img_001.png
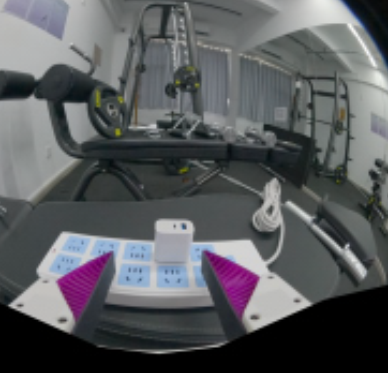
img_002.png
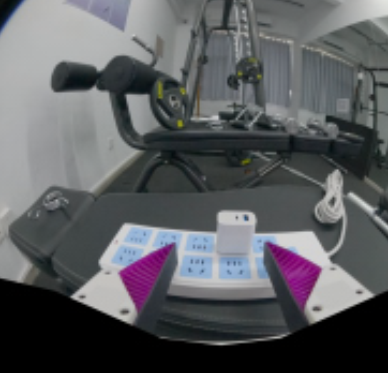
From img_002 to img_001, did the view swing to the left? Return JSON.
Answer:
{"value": "no"}
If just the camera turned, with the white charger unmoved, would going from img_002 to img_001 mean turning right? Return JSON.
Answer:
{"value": "yes"}
